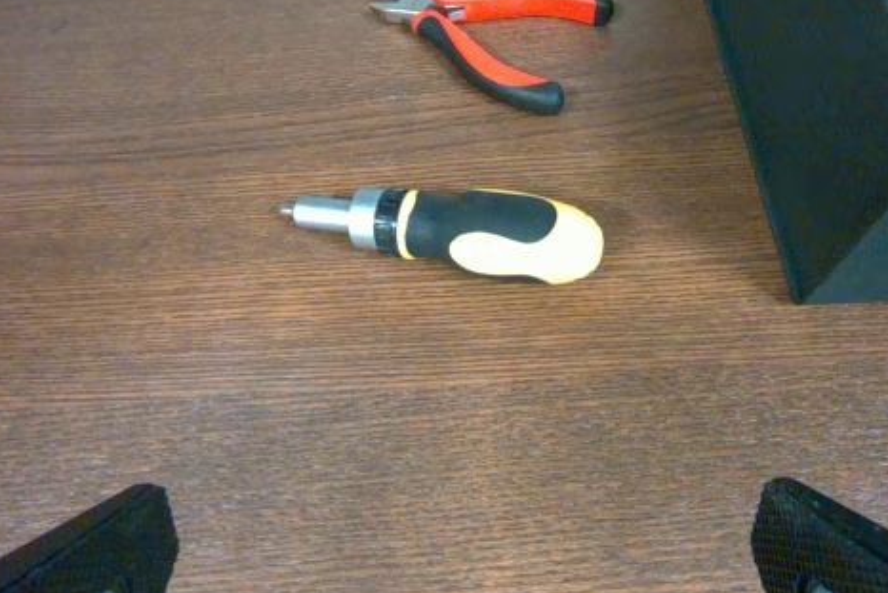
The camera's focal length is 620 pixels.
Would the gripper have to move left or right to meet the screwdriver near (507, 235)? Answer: right
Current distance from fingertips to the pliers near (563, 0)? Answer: 25.0 cm
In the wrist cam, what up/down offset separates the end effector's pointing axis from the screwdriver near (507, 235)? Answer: 0.3 cm up
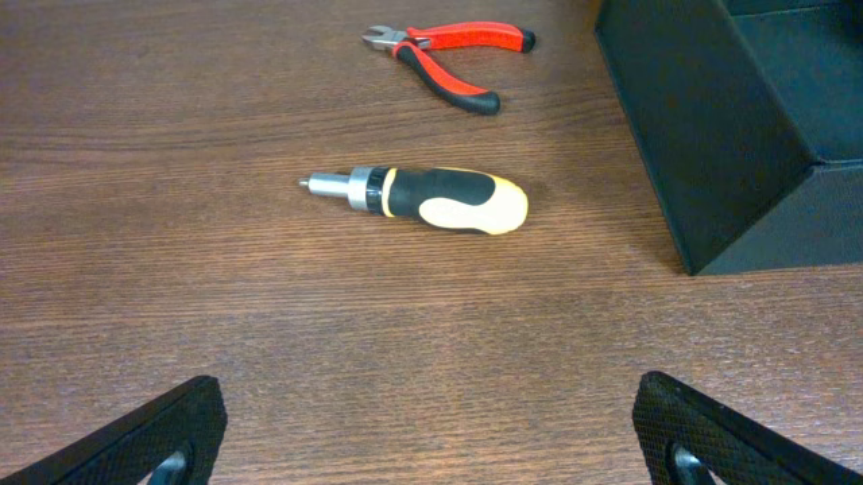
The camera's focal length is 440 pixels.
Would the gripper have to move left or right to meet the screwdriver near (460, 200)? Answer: right
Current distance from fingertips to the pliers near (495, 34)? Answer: 25.1 cm
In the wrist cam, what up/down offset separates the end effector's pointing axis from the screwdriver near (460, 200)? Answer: 0.3 cm up
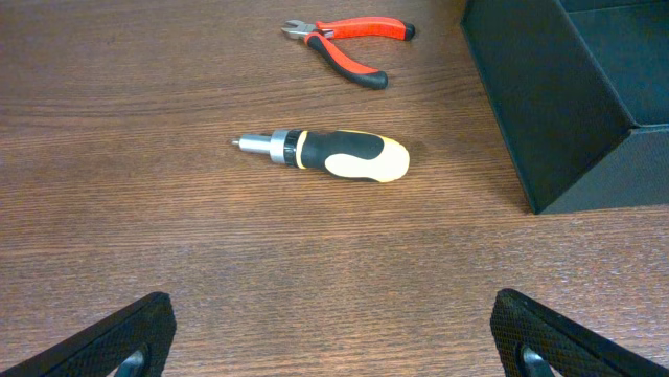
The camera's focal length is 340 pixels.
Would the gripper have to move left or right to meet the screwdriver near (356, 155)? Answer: right
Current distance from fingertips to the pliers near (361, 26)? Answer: 25.1 cm
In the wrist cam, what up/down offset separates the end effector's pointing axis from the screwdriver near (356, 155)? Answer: 0.3 cm up
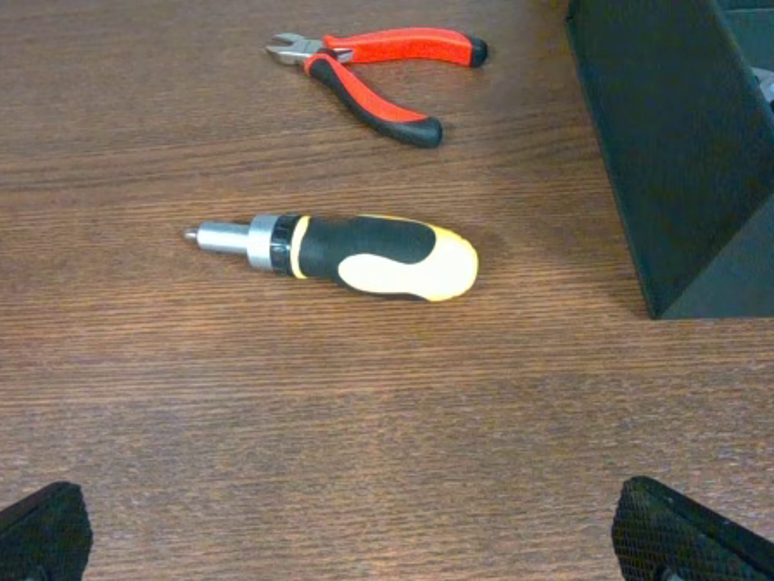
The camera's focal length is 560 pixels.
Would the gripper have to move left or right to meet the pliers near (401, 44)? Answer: right
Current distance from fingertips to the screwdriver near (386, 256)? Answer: 11.5 cm
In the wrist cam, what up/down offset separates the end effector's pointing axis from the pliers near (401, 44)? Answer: 7.0 cm up
